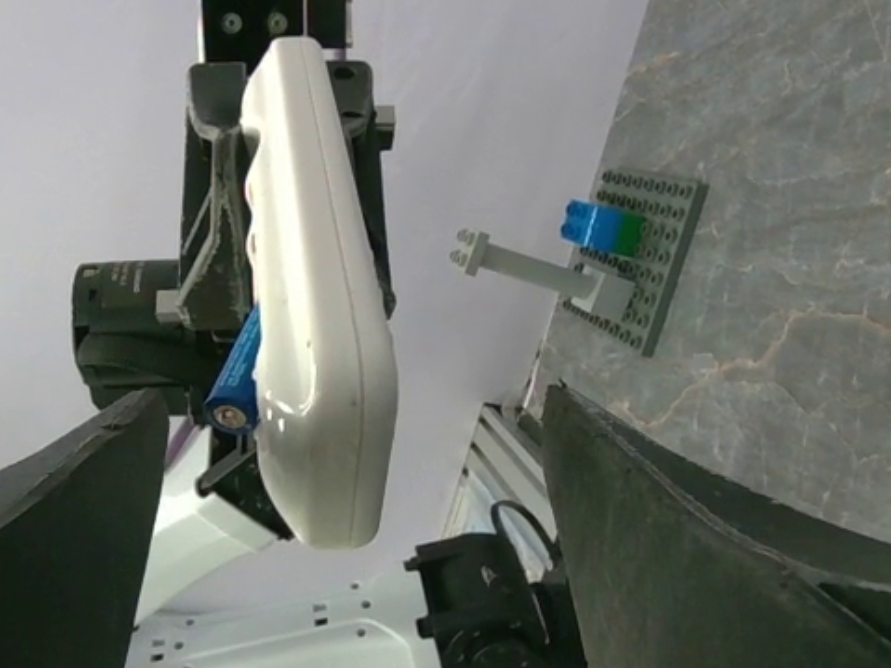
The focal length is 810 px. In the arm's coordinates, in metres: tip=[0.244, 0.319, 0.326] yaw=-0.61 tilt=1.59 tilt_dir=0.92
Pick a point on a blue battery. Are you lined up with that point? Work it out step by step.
Blue battery: at (233, 395)
Spot straight below the gripper: (351, 407)
Offset right in the picture: about -0.008 m
Offset up in the picture: about 0.002 m
Picture right, in the arm's axes = (cos(yaw), sin(yaw)) = (cos(-0.61), sin(-0.61)) = (0.820, -0.573)
Picture up, in the arm's axes = (-sin(yaw), cos(yaw)) = (0.573, 0.820)
Move = offset right * picture right + offset up * picture up = -0.008 * (0.820, -0.573) + 0.002 * (0.573, 0.820) = (-0.005, 0.006) m
Goal = tip + move = (0.244, 0.319) + (-0.005, 0.006) = (0.239, 0.325) m
Distance to move = sqrt((-0.005)^2 + 0.006^2) = 0.008 m
Lined up (within 0.02 m)? 0.008 < 0.02, so yes
